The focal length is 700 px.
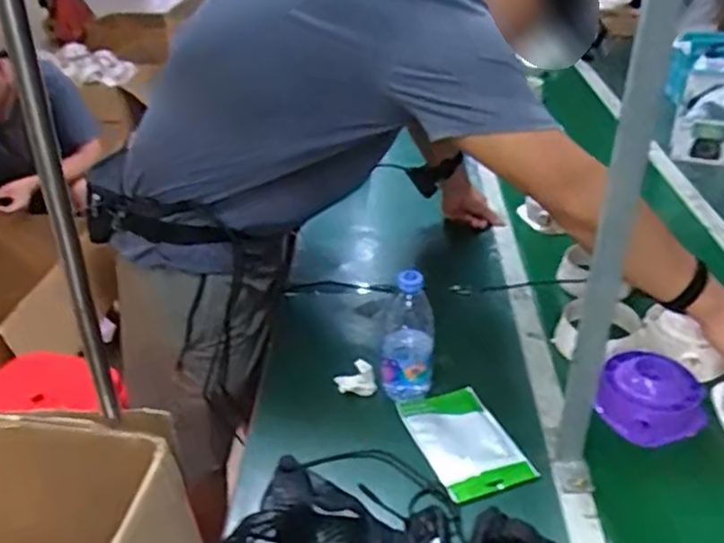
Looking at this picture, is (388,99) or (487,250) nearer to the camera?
(388,99)

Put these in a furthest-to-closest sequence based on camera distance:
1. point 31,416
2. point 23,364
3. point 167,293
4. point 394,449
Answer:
point 23,364 → point 167,293 → point 394,449 → point 31,416

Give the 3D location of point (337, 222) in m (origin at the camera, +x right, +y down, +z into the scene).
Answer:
(-0.047, -0.094, 1.351)

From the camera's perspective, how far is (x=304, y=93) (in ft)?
3.071

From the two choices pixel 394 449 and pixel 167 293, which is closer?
pixel 394 449

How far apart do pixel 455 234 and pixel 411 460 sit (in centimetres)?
63.7

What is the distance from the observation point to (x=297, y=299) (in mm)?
1192

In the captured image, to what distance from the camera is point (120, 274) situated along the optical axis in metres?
1.104

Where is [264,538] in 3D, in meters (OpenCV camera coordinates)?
(-0.101, 0.277, 0.729)

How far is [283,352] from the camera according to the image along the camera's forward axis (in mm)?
1145

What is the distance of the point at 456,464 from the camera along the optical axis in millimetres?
853

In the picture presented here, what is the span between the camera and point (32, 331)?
58.91 inches

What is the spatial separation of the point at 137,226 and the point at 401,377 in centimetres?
45.3

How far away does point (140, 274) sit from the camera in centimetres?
110.4

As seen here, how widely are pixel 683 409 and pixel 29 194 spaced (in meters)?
1.577

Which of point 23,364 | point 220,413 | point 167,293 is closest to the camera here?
point 167,293

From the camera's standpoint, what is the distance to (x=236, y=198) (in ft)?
3.357

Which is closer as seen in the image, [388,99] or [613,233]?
[613,233]

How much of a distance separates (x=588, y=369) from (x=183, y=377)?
0.642m

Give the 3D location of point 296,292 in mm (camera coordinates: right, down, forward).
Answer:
(-112, 36, 1198)

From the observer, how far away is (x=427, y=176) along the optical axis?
135.5 centimetres

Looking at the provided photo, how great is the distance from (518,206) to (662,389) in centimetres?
61.3

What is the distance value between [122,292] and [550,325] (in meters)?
0.693
